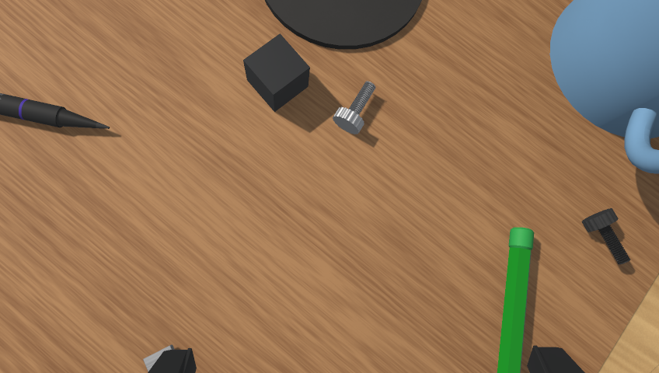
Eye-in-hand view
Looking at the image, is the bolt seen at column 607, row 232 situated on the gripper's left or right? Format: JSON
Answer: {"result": "right"}
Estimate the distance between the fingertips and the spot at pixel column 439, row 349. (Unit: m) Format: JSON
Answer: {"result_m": 0.105}
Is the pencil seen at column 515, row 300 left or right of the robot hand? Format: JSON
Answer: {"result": "right"}
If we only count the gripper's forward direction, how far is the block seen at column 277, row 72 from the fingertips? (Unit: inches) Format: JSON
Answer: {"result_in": 5.0}
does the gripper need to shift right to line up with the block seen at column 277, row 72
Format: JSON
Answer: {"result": false}
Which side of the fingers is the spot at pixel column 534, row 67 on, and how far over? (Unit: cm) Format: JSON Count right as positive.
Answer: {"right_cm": 9.8}
